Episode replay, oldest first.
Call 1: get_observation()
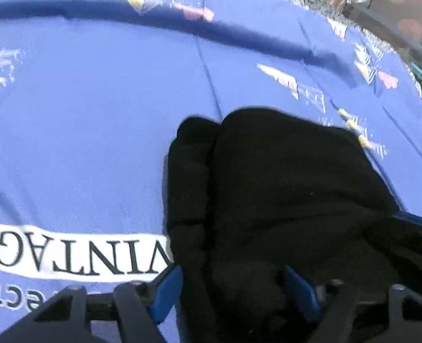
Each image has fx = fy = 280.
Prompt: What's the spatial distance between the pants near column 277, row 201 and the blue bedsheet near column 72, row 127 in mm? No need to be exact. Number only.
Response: 204

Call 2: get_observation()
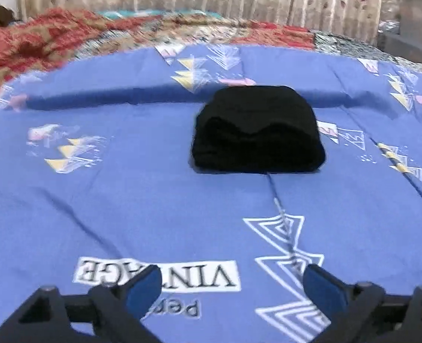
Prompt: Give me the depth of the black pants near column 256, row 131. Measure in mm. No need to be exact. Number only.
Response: 399

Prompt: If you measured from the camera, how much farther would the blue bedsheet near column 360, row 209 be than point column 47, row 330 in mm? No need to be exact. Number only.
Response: 290

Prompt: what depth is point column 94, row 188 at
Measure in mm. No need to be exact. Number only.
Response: 370

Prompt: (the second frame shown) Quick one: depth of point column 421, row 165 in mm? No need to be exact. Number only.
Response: 460

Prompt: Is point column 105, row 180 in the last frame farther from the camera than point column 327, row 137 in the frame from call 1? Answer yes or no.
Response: yes

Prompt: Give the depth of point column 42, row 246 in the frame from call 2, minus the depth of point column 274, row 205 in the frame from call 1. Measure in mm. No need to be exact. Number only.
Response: 100

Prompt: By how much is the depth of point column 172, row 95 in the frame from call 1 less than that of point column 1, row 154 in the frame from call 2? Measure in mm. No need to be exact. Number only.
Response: 114

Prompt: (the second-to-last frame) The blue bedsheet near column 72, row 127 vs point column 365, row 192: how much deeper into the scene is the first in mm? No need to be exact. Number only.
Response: 41

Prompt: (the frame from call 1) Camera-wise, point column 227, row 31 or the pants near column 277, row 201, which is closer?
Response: pants near column 277, row 201

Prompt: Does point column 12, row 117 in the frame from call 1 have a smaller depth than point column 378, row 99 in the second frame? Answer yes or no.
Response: yes

